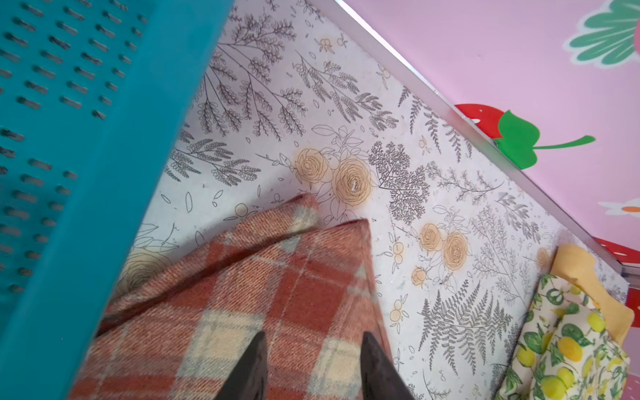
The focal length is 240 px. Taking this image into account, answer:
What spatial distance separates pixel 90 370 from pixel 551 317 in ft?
1.489

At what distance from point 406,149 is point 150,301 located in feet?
0.779

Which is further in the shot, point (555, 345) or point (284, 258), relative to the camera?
point (555, 345)

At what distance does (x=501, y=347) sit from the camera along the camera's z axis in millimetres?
300

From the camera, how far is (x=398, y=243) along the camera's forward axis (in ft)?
0.776

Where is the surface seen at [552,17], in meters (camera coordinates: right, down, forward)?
(0.172, -0.126, 0.186)

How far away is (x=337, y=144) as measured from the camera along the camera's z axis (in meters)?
0.210

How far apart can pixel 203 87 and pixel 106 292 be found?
145 mm

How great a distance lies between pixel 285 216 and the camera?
0.585ft

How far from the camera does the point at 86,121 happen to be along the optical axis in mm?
140

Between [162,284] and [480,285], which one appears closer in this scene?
[162,284]

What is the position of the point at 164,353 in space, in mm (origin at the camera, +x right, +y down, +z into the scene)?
(-97, 90, 147)

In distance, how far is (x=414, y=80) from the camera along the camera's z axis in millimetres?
252

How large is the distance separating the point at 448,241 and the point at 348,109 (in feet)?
0.562

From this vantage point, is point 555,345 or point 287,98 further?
point 555,345

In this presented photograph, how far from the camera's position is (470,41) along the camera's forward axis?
22.3 centimetres

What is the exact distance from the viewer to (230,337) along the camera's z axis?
16.4cm

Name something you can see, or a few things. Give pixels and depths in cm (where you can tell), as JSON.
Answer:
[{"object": "mustard-yellow skirt", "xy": [578, 265], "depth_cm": 33.2}, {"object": "teal mesh basket", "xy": [92, 130]}, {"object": "folded lemon-print skirt", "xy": [564, 353], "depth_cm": 27.2}]
